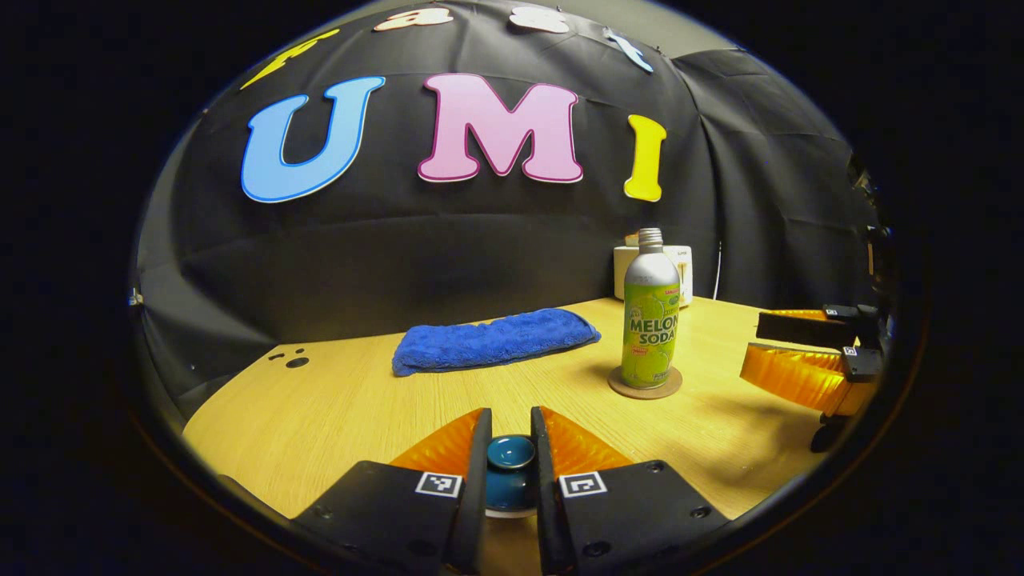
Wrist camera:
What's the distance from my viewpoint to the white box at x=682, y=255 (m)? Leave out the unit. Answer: 0.476
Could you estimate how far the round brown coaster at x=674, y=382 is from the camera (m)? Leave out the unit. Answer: 0.239
